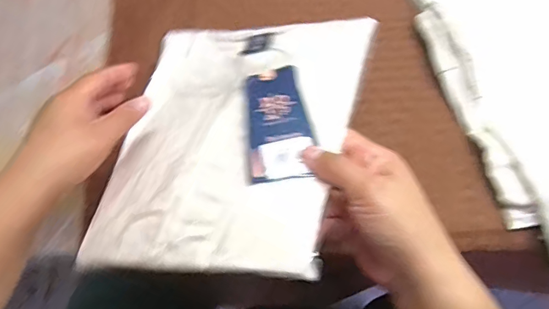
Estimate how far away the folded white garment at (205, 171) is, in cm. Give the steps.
Edge pixels: (76, 265), (377, 23)
Physical size ≈ 31.5 cm
Size in the image = √((377 − 76)² + (265 − 23)²) = 386 px
Focal length ≈ 430 px
Distance = focal length × physical size ÷ size in the image = 430 × 31.5 ÷ 386 = 35.1 cm
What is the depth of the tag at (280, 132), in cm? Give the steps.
Edge pixels: (277, 68), (284, 180)
Physical size ≈ 8.5 cm
Size in the image = √((284 − 277)² + (180 − 68)²) = 112 px
Distance = focal length × physical size ÷ size in the image = 430 × 8.5 ÷ 112 = 32.6 cm
